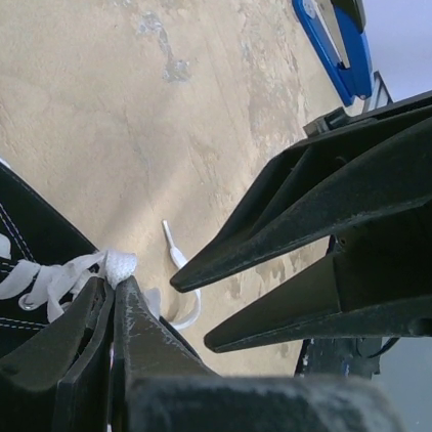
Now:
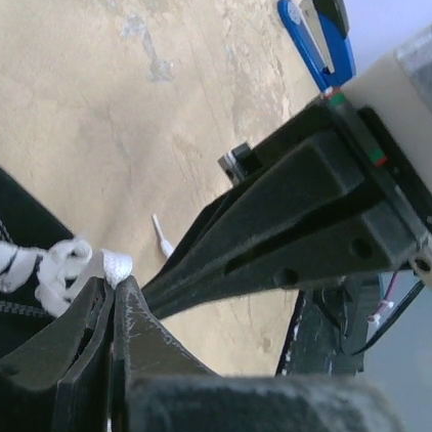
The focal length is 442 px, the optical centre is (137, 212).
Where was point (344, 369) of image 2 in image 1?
[360, 371]
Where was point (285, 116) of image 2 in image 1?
[300, 113]
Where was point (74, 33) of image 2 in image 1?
[89, 32]
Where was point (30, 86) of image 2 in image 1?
[45, 90]
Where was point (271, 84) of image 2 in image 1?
[286, 81]
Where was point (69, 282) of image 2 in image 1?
hidden
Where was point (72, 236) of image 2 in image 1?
[94, 250]
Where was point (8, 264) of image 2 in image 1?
[31, 283]
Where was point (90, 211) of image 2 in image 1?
[108, 218]
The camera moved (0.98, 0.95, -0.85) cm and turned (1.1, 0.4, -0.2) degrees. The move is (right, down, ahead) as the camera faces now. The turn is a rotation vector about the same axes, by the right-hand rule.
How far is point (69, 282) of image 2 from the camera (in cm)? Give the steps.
Match in image 1: hidden, so can't triangulate
Estimated depth: about 18.6 cm
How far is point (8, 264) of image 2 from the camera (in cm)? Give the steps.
Match in image 1: (31, 283)
Lens distortion: small
With the camera's turn undone = (31, 283) rotated by (-1.1, -0.4, 0.2) degrees = (27, 291)
Disparity in y = 291 - 264 = 27 px
Pixels from centre = 291 - 212 = 79 px
Depth = (focal length * move down - pixels from centre * move ahead) / disparity = (442 * 0.95 - 79 * (-0.85)) / 27 = (419.9 - (-67.15)) / 27 = 487.05 / 27 = 18.0 cm
